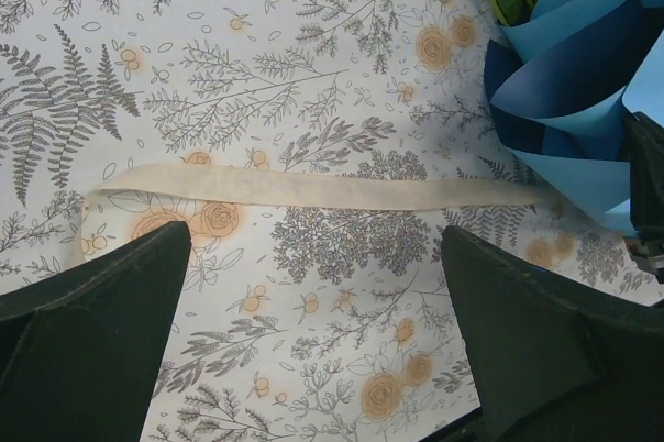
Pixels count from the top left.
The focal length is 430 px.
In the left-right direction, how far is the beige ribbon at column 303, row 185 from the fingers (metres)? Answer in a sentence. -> I need to move sideways to line up with the beige ribbon at column 303, row 185, and the move is 0.010 m to the left.
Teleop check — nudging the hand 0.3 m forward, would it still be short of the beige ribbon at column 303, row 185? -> no
